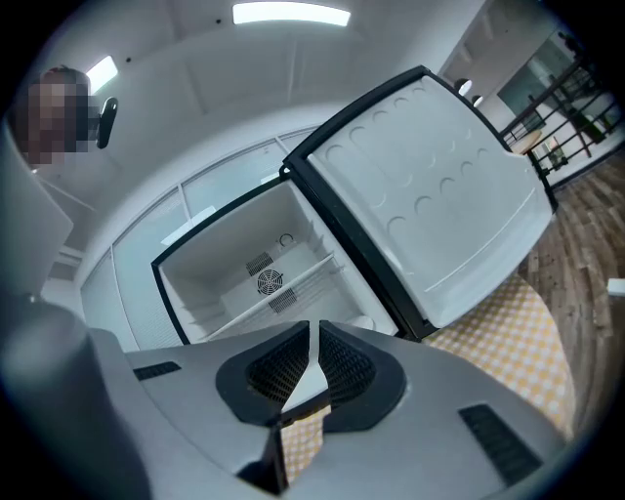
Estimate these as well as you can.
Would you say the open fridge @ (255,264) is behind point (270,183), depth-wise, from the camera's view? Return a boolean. true
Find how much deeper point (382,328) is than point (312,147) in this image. around 4.0 cm
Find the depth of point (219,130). around 131.7 cm
